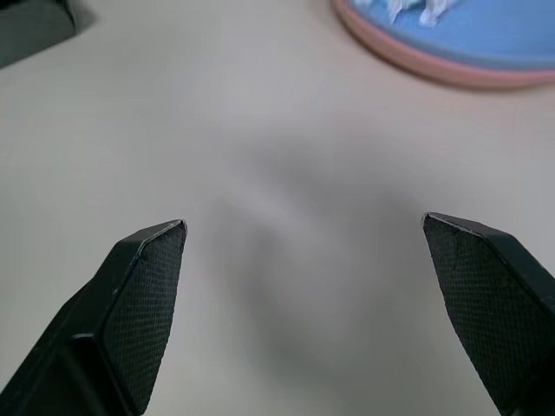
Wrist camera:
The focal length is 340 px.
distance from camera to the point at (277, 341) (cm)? That's 12.9 cm.
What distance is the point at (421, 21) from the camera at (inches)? 8.6 in or so.
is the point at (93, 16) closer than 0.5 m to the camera yep
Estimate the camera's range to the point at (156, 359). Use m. It's 0.075 m away.
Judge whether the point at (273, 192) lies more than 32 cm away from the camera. nope
